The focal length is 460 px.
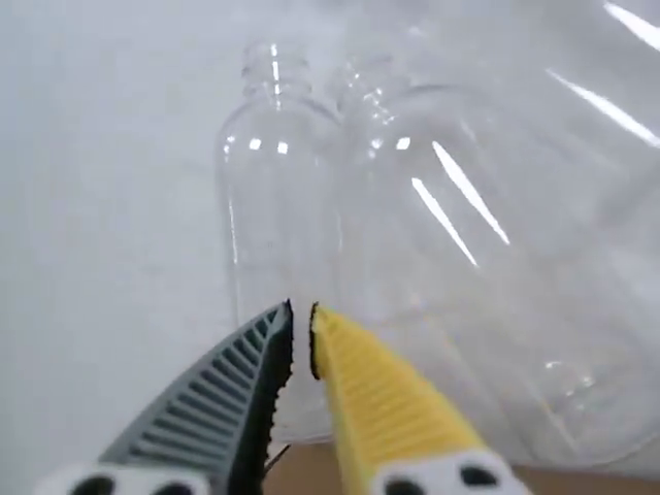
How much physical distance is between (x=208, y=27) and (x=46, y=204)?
94 millimetres

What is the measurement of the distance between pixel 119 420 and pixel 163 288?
0.197 ft

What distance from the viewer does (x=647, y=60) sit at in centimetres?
12.3

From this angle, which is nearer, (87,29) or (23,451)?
(87,29)

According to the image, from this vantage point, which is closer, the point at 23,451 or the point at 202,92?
the point at 202,92

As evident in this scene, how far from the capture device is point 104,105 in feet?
0.555

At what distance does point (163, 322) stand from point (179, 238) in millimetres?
33

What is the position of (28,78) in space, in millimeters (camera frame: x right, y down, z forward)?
(-114, -64, 175)

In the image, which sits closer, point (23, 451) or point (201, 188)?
point (201, 188)

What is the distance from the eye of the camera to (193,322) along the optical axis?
0.561 feet

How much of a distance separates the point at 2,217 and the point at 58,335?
53 mm

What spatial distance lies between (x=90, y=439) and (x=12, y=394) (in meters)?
0.042

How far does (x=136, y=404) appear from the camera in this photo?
18.3 centimetres

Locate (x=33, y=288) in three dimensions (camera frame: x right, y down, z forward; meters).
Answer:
(-0.121, 0.016, 0.189)

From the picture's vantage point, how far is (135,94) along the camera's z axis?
0.165 meters

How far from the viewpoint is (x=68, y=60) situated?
17.0 cm

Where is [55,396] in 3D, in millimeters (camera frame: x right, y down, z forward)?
(-114, 62, 194)

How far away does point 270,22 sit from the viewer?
150mm

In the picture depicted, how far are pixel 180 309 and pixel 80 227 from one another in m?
0.052

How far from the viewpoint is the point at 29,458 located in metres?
0.203

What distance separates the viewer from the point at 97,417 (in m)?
0.189
